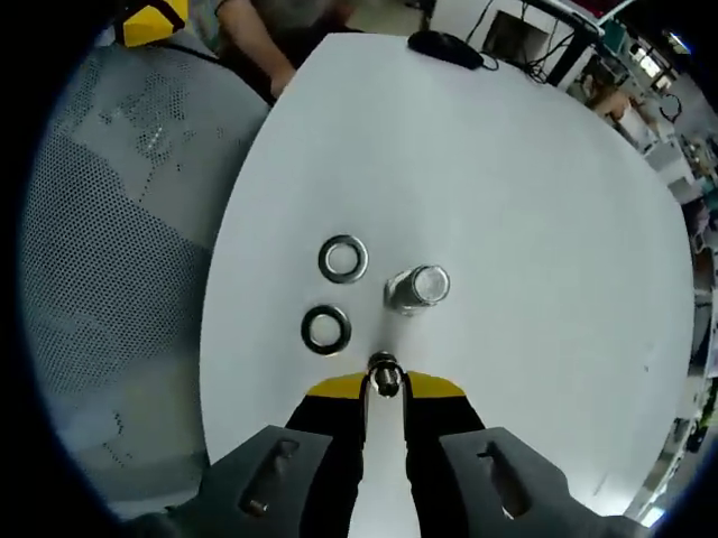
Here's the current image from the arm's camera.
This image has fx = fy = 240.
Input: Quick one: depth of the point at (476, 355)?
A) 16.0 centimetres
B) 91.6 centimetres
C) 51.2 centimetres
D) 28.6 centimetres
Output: A)
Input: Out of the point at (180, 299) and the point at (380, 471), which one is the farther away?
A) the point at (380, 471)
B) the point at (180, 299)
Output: B)
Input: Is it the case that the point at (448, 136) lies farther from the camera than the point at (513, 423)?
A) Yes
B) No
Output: A)
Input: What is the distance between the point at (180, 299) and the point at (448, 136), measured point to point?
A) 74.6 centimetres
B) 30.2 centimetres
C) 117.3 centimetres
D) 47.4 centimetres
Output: B)
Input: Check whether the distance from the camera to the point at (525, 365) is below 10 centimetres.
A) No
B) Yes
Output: A)
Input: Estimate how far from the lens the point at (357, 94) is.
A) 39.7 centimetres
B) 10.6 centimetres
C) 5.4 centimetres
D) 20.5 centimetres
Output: D)
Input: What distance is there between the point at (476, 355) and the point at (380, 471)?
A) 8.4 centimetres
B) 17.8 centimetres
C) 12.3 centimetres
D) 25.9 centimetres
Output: C)
